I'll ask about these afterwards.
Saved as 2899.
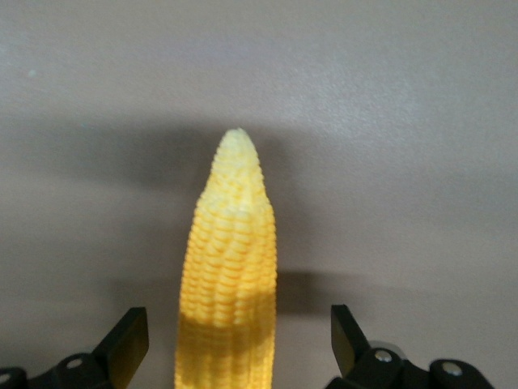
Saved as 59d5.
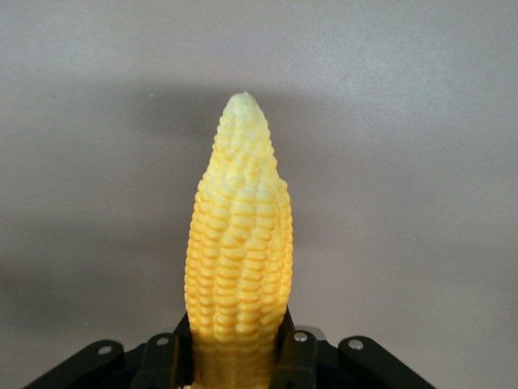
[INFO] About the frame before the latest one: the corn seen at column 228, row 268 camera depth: 13 cm
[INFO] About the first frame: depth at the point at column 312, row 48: 14 cm
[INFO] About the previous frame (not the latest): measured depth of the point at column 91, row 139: 15 cm
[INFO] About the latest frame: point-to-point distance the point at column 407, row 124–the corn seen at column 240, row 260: 17 cm
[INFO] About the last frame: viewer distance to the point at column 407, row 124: 22 cm
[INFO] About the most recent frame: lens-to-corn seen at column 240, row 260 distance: 11 cm
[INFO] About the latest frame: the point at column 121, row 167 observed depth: 25 cm
